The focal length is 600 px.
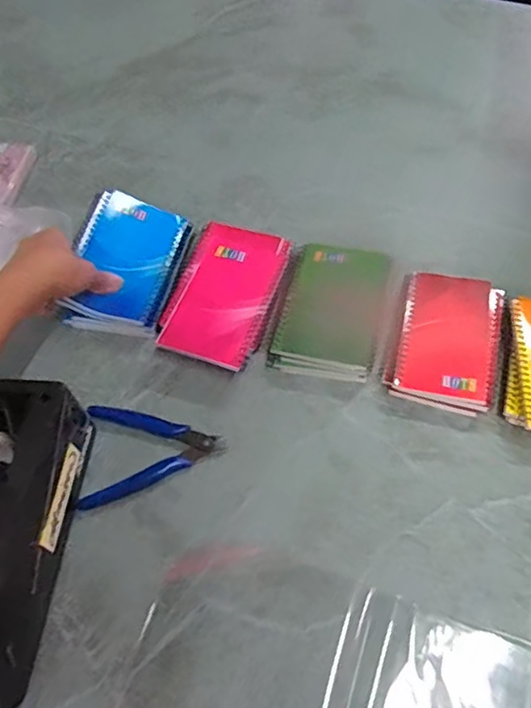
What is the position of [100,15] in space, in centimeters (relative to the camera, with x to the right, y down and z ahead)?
(-25.9, -53.1, 90.8)

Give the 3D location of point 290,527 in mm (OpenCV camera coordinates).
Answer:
(22, 136, 506)

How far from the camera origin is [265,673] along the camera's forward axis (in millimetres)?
464

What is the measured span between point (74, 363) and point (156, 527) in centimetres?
18.2

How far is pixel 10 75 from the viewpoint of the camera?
0.840 m

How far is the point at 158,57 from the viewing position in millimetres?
822

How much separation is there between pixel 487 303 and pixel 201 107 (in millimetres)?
448

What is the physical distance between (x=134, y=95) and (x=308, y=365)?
0.472m

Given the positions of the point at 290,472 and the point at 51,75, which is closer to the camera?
the point at 290,472

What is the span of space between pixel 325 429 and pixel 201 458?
110 millimetres

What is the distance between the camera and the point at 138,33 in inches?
34.45

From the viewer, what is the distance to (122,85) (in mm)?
806

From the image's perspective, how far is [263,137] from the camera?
73.3cm

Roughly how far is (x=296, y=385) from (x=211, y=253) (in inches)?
6.18

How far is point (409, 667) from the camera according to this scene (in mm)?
458

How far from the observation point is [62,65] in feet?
2.785

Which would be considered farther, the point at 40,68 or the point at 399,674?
the point at 40,68

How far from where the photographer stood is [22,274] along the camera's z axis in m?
0.483

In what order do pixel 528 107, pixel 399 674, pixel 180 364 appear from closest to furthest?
pixel 399 674, pixel 180 364, pixel 528 107

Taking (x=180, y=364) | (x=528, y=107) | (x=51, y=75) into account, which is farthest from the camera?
(x=51, y=75)

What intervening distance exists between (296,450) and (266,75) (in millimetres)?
542

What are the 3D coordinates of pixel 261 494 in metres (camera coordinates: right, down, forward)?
(-0.002, 0.113, 0.521)

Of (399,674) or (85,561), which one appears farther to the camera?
(85,561)
